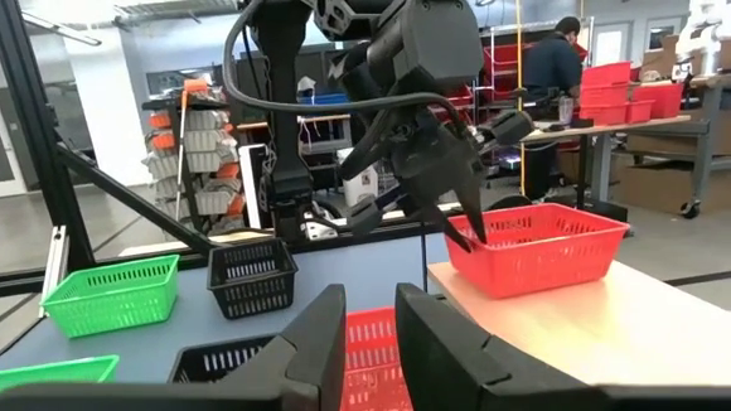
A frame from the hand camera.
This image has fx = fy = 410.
Would you say the red basket seen at (550, 250) is less than 500 mm from the gripper's fingertips?
Answer: Yes.
